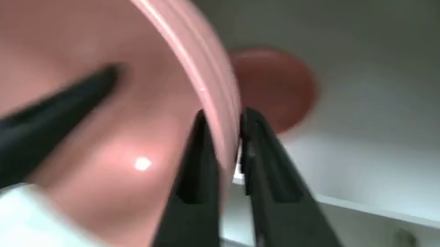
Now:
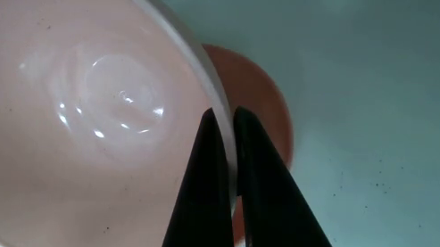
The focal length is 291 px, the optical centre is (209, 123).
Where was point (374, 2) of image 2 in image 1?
[371, 36]
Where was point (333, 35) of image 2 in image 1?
[347, 50]
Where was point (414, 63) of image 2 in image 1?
[384, 67]
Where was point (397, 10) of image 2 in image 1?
[382, 42]
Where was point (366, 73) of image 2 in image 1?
[360, 69]
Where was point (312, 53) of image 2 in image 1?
[336, 58]
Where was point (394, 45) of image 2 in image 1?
[376, 58]
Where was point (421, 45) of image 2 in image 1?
[389, 59]
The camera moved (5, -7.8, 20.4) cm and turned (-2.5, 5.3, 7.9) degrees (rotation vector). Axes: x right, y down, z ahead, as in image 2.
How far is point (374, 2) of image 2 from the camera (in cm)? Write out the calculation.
Same point in image 1: (371, 36)
Lens distortion: small
Without the rotation = (371, 36) rotated by (2.5, -5.3, -7.9) degrees = (326, 7)
Shift in x = 326 - 374 = -48 px
Pixels from centre = 326 - 209 = 117 px
Depth = (focal length * move right - pixels from centre * move ahead) / shift = (291 * 5 - 117 * 20.4) / (-48) = (1455 - 2386.8) / (-48) = -931.8 / (-48) = 19.4 cm
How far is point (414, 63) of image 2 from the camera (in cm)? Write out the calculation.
Same point in image 1: (384, 67)
Lens distortion: small
Without the rotation = (384, 67) rotated by (2.5, -5.3, -7.9) degrees = (341, 36)
Shift in x = 341 - 414 = -73 px
Pixels from centre = 341 - 209 = 132 px
Depth = (focal length * move right - pixels from centre * move ahead) / shift = (291 * 5 - 132 * 20.4) / (-73) = (1455 - 2692.8) / (-73) = -1237.8 / (-73) = 17.0 cm
